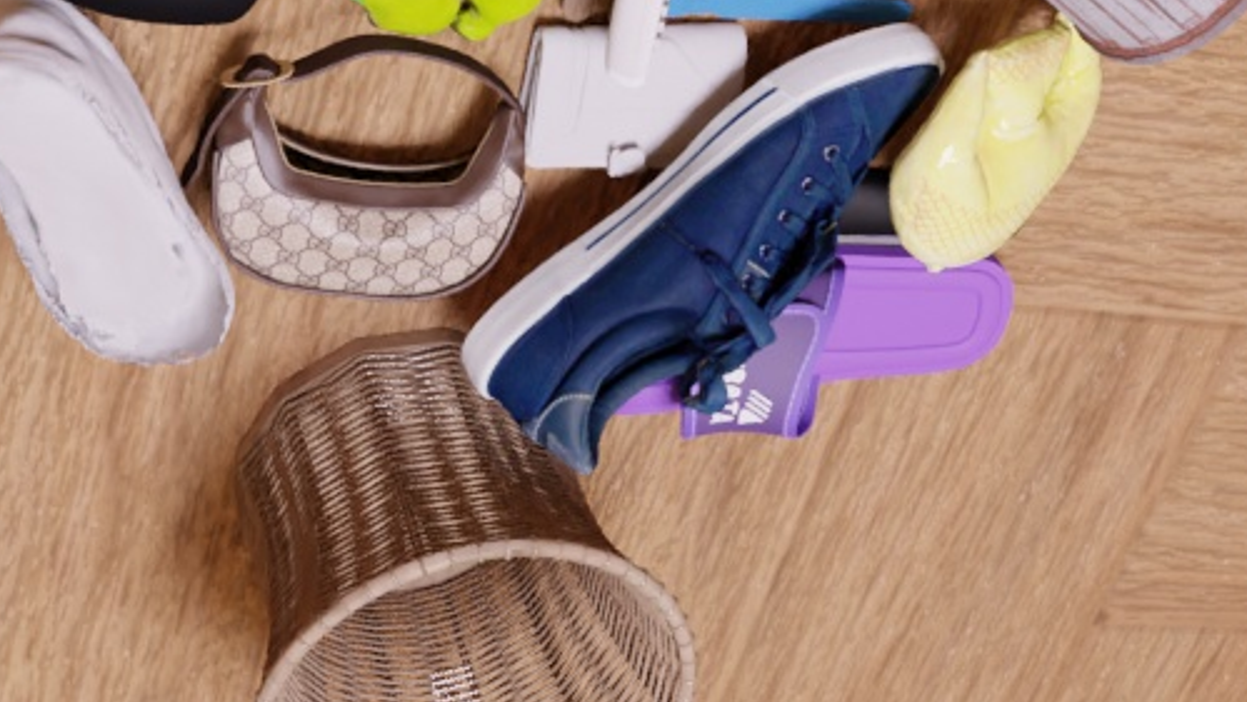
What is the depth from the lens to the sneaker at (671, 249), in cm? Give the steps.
Opposite edges: (507, 416), (938, 49)
Real size across the line of sight ~ 28.6 cm
Size in the image = sqrt((938 - 507)**2 + (416 - 49)**2) = 566 px
Focal length ~ 2290 px
Distance from the camera = focal length * real size / size in the image = 2290 * 28.6 / 566 = 115.7 cm
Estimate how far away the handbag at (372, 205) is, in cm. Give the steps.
Opposite edges: (181, 173), (524, 173)
Real size across the line of sight ~ 16.9 cm
Size in the image = 524 - 181 = 343 px
Distance from the camera = focal length * real size / size in the image = 2290 * 16.9 / 343 = 112.8 cm
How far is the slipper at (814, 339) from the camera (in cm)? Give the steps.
Opposite edges: (621, 414), (996, 262)
Real size across the line of sight ~ 22.3 cm
Size in the image = sqrt((996 - 621)**2 + (414 - 262)**2) = 405 px
Distance from the camera = focal length * real size / size in the image = 2290 * 22.3 / 405 = 126.1 cm
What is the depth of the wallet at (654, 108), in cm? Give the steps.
Opposite edges: (519, 91), (741, 88)
Real size across the line of sight ~ 11.3 cm
Size in the image = sqrt((741 - 519)**2 + (91 - 88)**2) = 222 px
Distance from the camera = focal length * real size / size in the image = 2290 * 11.3 / 222 = 116.6 cm
